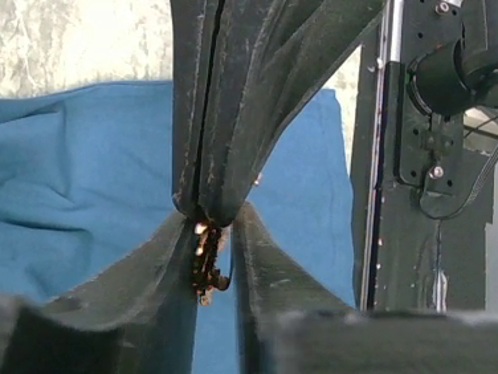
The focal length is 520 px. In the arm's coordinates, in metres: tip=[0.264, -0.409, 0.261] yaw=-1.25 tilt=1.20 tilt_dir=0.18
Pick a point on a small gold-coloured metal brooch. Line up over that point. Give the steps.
Small gold-coloured metal brooch: pixel (205, 263)
Going straight down, the gripper lands at: (217, 210)
Gap right in the image ≈ -0.008 m
Gap up in the image ≈ -0.016 m
Image right, in the arm's axes = (cos(yaw), sin(yaw)) = (cos(-1.25), sin(-1.25)) = (0.315, -0.949)
Image up, in the arm's axes = (-sin(yaw), cos(yaw)) = (0.949, 0.315)
Move = gap right × image right + gap up × image up = -0.008 × (0.315, -0.949) + (-0.016) × (0.949, 0.315) = (-0.018, 0.003) m
Target = tip + move = (0.264, -0.409) + (-0.018, 0.003) = (0.246, -0.406) m
Length of the move = √((-0.018)² + 0.003²) = 0.018 m
Lined up before moving (within 0.02 m)? 0.018 < 0.02, so yes
